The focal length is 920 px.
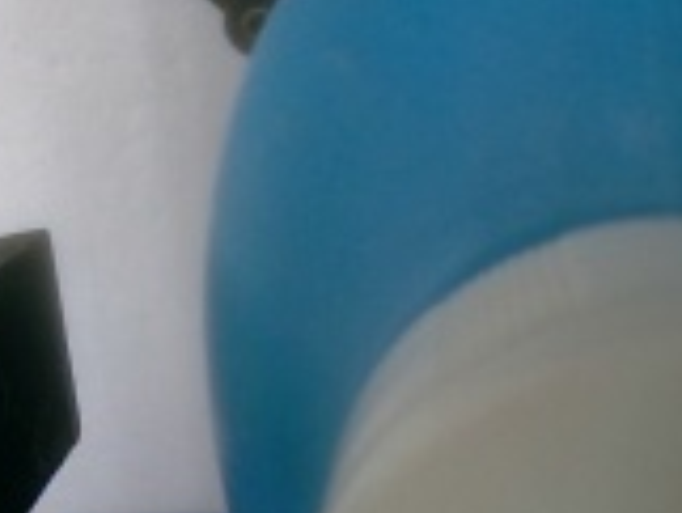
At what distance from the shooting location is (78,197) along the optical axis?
271 millimetres

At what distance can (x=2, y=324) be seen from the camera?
0.294 feet

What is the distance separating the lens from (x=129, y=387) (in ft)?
0.945

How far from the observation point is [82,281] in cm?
27.9

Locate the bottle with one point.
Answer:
(590,61)

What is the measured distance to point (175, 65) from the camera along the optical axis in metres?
0.256

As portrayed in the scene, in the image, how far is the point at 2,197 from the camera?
0.273m

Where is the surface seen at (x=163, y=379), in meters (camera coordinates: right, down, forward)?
(-0.053, 0.037, 0.286)

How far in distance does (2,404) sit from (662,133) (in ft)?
0.211

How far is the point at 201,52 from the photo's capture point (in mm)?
254

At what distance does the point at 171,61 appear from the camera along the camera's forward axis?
0.839 ft

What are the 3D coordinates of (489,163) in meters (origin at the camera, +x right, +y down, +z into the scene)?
(0.011, -0.007, 0.066)
